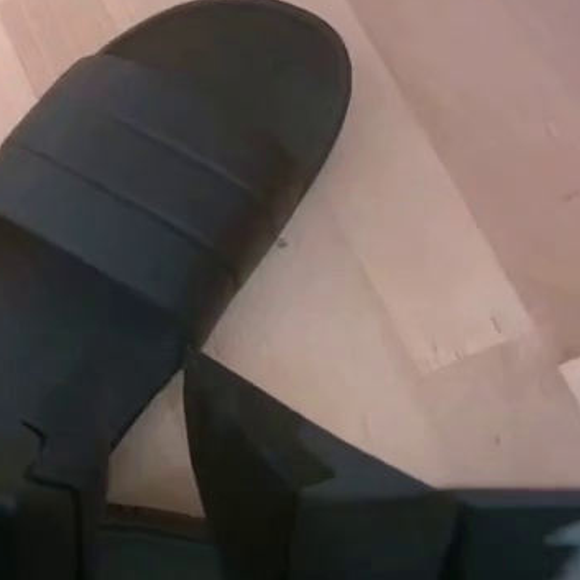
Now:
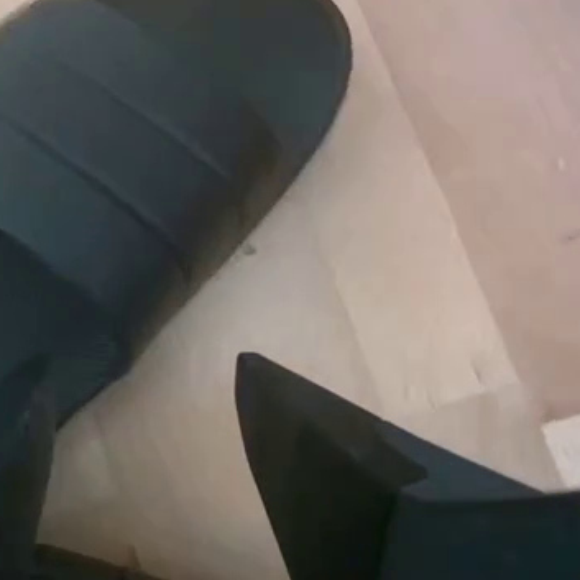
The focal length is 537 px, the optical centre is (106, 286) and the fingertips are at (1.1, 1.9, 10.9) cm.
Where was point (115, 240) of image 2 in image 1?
[171, 257]
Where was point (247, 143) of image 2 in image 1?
[264, 163]
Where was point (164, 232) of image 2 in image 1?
[208, 246]
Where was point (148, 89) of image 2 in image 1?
[178, 127]
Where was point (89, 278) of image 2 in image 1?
[152, 289]
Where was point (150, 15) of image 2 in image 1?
[168, 64]
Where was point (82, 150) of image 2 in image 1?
[134, 186]
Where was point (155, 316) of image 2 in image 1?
[213, 312]
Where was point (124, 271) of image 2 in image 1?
[182, 281]
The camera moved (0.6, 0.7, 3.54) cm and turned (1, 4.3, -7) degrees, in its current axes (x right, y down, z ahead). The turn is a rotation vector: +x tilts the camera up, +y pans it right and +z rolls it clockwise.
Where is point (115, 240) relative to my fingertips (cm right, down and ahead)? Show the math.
Same point in image 1: (171, 257)
Lens distortion: small
Without the rotation = (171, 257) rotated by (-1, -4.3, 7) degrees = (133, 272)
Parallax in y = 272 - 240 = 32 px
Pixels from centre = 272 - 286 = -14 px
Depth = (focal length * move down - pixels from centre * move ahead) / parallax = (537 * 0.7 - (-14) * 3.54) / 32 = (375.9 - (-49.56)) / 32 = 425.46 / 32 = 13.3 cm
Right of the camera = (x - centre x) * depth / focal length = (115 - 106) * 13.3 / 537 = 0.2 cm
Down from the camera = (y - centre y) * depth / focal length = (240 - 286) * 13.3 / 537 = -1.1 cm
Offset = (right, down, depth) - fingertips = (0.2, -1.1, 13.3) - (1.1, 1.9, 10.9) = (-0.9, -3.0, 2.4) cm
If I closed now, would that point be between the fingertips? no
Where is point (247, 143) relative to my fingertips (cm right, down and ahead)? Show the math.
Same point in image 1: (264, 163)
Lens distortion: small
Without the rotation = (264, 163) rotated by (-1, -4.3, 7) degrees = (234, 192)
Parallax in y = 192 - 143 = 49 px
Pixels from centre = 192 - 286 = -94 px
Depth = (focal length * move down - pixels from centre * move ahead) / parallax = (537 * 0.7 - (-94) * 3.54) / 49 = (375.9 - (-332.76)) / 49 = 708.66 / 49 = 14.5 cm
Right of the camera = (x - centre x) * depth / focal length = (247 - 106) * 14.5 / 537 = 3.8 cm
Down from the camera = (y - centre y) * depth / focal length = (143 - 286) * 14.5 / 537 = -3.9 cm
Offset = (right, down, depth) - fingertips = (3.8, -3.9, 14.5) - (1.1, 1.9, 10.9) = (2.7, -5.8, 3.6) cm
If I closed now, would that point be between the fingertips? no
